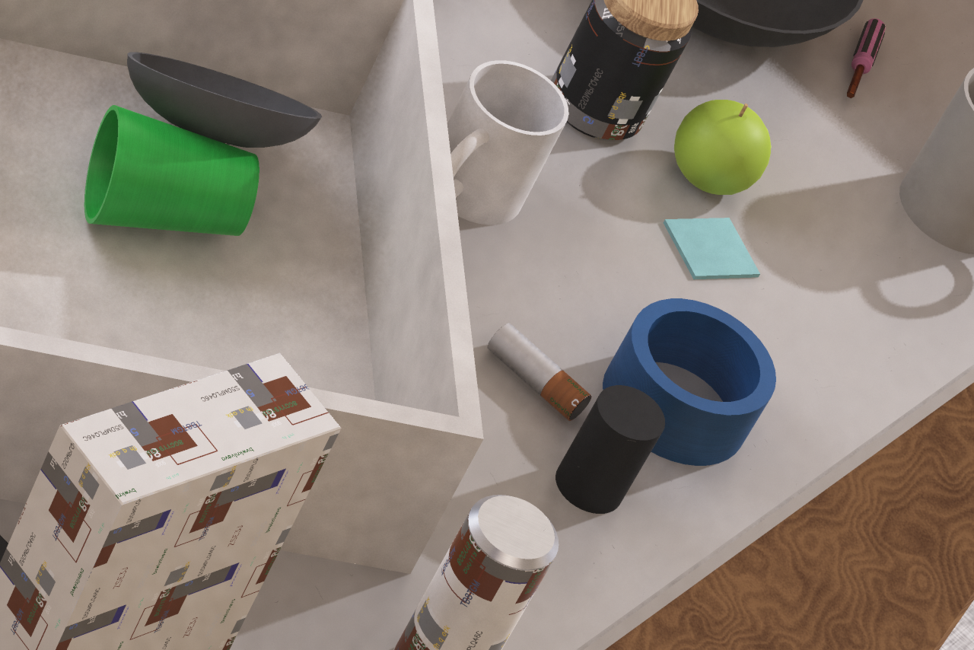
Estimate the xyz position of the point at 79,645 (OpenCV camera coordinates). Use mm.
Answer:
(-210, 165, 2005)

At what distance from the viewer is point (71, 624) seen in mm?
1981

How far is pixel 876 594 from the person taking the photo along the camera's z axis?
3.25 metres

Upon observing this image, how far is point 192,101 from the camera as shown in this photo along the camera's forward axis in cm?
233.6

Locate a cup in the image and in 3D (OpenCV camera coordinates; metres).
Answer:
(167, 178), at (-0.191, -0.088, 2.328)

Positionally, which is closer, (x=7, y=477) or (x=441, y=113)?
(x=7, y=477)

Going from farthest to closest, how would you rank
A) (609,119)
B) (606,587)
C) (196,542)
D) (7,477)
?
(609,119), (606,587), (7,477), (196,542)

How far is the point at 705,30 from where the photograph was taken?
2.70m

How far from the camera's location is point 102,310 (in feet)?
7.59

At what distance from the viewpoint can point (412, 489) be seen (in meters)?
2.21

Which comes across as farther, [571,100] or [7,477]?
[571,100]

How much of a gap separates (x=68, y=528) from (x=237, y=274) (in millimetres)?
449

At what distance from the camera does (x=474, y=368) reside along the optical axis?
2222mm

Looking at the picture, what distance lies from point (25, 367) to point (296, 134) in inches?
12.77

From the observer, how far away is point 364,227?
2440mm

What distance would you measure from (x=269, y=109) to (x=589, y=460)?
31.4 centimetres

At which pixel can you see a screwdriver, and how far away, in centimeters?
[866,52], 276.2 centimeters

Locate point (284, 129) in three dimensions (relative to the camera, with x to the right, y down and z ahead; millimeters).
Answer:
(-123, -119, 2357)

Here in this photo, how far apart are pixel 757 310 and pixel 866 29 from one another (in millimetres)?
332
